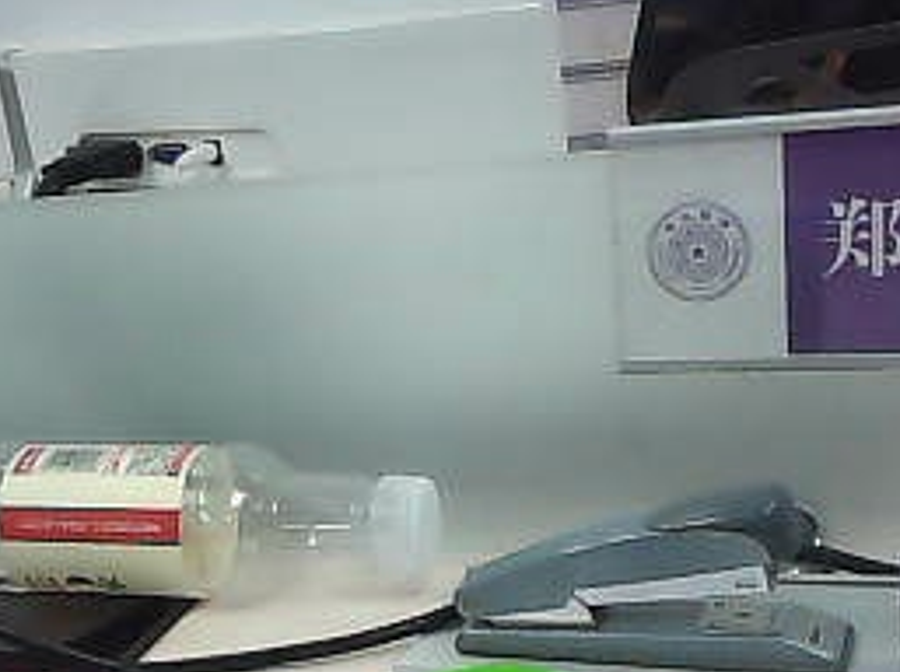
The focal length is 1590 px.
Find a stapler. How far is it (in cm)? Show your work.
Pixel: (663, 589)
Edges: (654, 512), (654, 666)
Apparent span = 666 - 512 = 154 px
True span: about 5.3 cm
Depth = focal length * true span / apparent span = 1590 * 5.3 / 154 = 54.7 cm
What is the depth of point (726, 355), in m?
0.585
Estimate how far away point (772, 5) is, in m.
2.747
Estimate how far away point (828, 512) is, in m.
0.598
